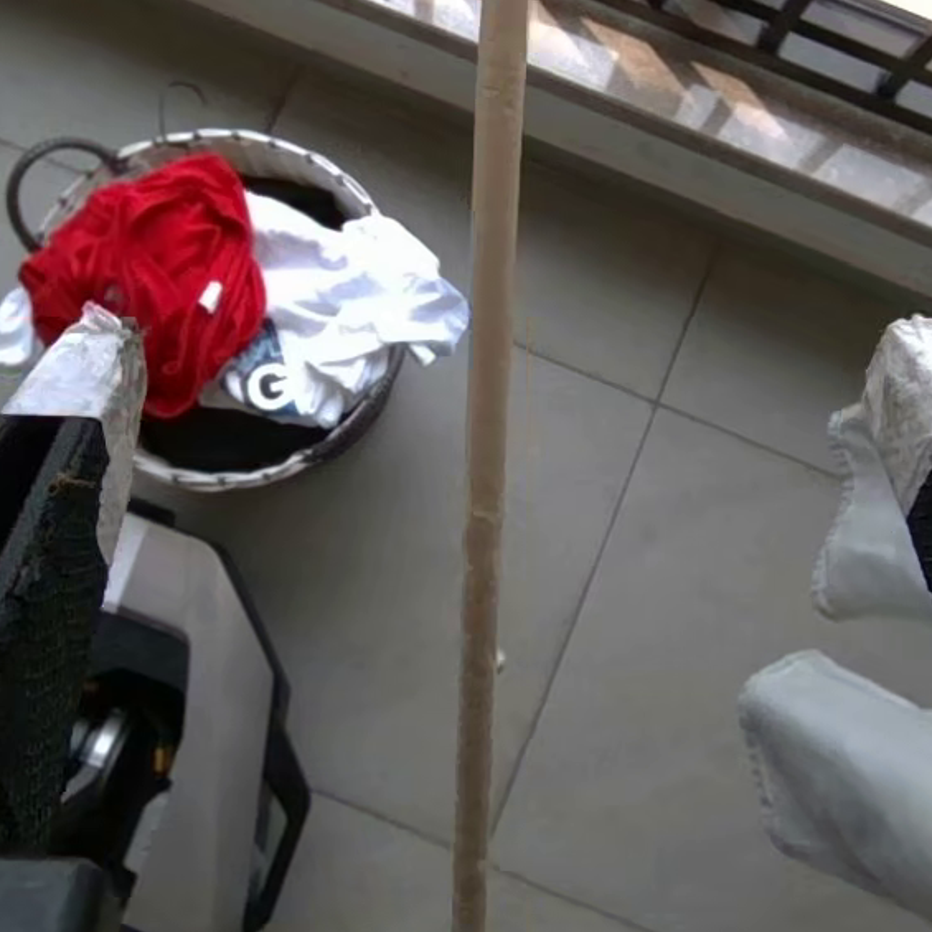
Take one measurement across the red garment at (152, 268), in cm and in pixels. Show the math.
True size ~ 20.1 cm
Edge pixels: (85, 201), (236, 353)
Size in the image = sqrt((236 - 85)**2 + (353 - 201)**2) = 214 px
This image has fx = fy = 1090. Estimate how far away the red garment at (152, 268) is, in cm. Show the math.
Depth = focal length * true size / size in the image = 1090 * 20.1 / 214 = 102.4 cm
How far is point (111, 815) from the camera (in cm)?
120.7
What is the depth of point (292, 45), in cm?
139.8
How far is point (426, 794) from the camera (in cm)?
137.0
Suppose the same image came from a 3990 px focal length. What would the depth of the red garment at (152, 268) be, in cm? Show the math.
Depth = focal length * true size / size in the image = 3990 * 20.1 / 214 = 374.8 cm
